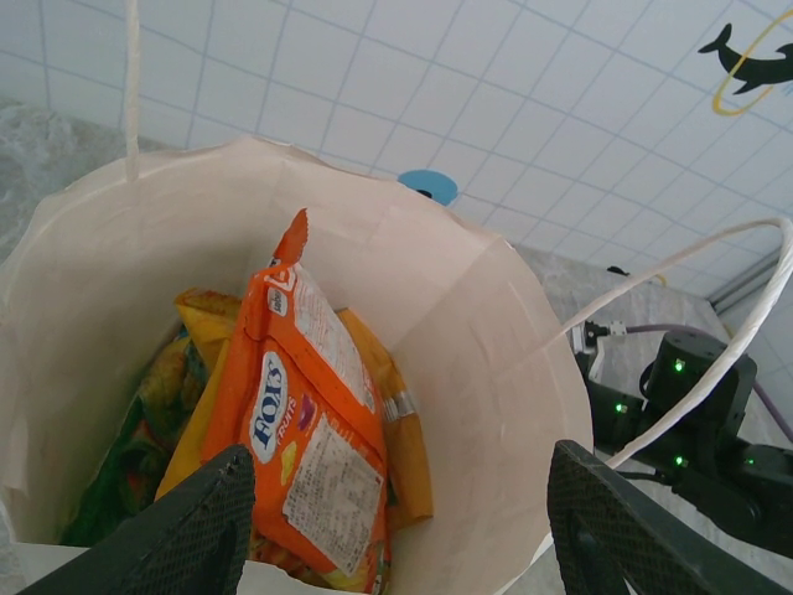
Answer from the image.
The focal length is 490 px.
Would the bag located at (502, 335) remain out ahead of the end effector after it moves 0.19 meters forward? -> no
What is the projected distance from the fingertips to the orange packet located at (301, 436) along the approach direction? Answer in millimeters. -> 81 millimeters
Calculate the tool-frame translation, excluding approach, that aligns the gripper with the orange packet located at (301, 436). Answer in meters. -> left 0.040 meters; down 0.069 meters
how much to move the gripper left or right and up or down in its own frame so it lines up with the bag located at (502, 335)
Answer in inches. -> right 2.0 inches; down 2.1 inches
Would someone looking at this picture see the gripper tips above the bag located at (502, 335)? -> no
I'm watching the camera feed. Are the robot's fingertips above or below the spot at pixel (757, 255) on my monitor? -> below
